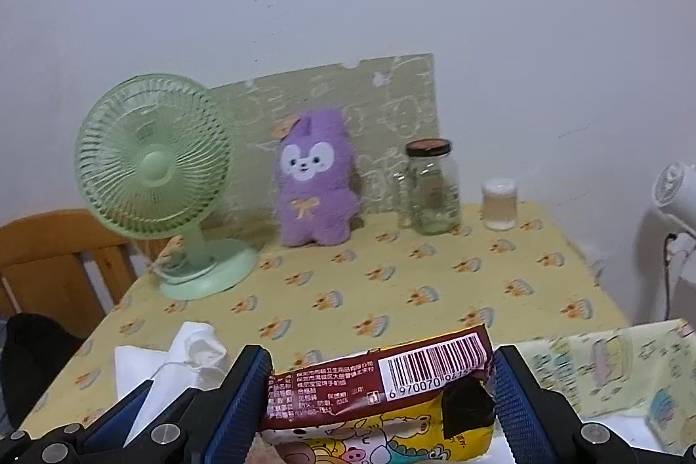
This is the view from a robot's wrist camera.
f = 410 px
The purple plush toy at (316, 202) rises 7 inches from the table.
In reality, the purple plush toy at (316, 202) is 5 inches wide.
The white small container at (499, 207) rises 3 inches from the table.
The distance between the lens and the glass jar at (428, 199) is 24 inches.
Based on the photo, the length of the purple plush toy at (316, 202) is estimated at 9 inches.
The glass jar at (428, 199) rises 5 inches from the table.
